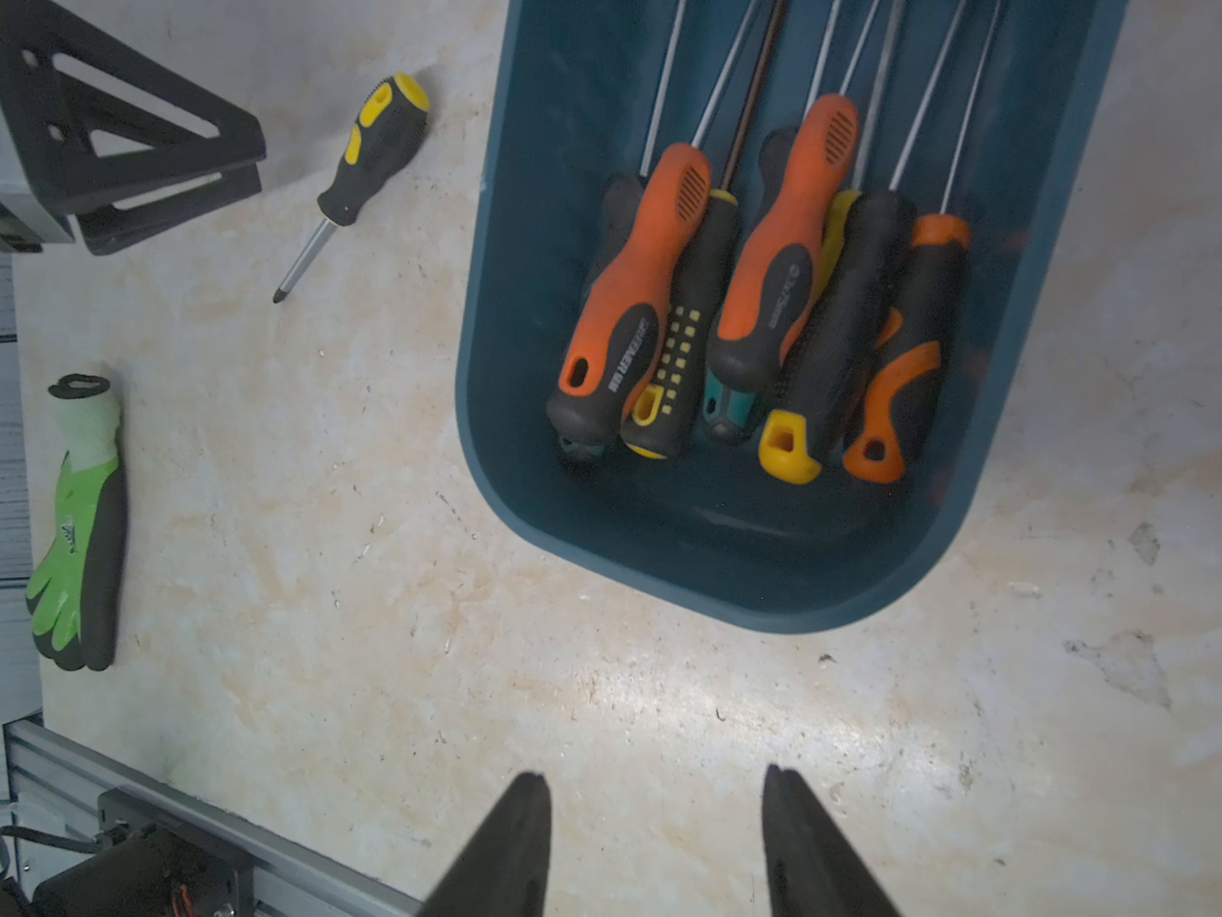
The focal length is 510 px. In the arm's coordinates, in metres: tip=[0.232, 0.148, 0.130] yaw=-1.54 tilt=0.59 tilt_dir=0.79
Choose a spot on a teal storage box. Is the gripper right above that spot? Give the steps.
Teal storage box: pixel (728, 572)
Spot straight below the gripper: (787, 607)
Gap right in the picture ≈ -0.011 m
Gap up in the picture ≈ 0.020 m
Picture right, in the arm's axes = (cos(yaw), sin(yaw)) = (cos(-1.54), sin(-1.54)) = (0.031, -1.000)
Picture up, in the arm's axes = (-sin(yaw), cos(yaw)) = (1.000, 0.031)
Move = gap right × picture right + gap up × picture up = -0.011 × (0.031, -1.000) + 0.020 × (1.000, 0.031) = (0.020, 0.012) m
Target = tip + move = (0.232, 0.148) + (0.020, 0.012) = (0.252, 0.160) m
Distance to move = √(0.020² + 0.012²) = 0.023 m
Lined up (within 0.02 m)? 0.023 ≥ 0.02, so no
